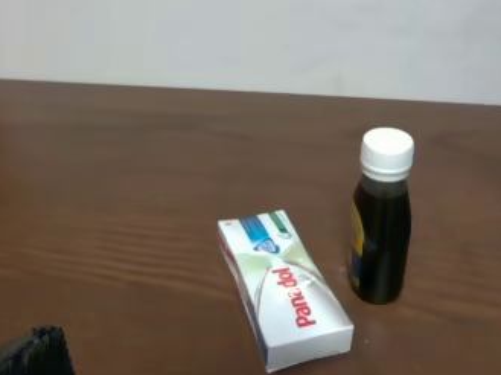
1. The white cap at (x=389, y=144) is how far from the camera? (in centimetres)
27.7 centimetres
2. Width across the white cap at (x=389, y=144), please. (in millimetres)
29 millimetres
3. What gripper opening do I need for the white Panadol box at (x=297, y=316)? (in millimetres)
49 millimetres
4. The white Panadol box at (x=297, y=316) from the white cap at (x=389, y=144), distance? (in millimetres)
109 millimetres
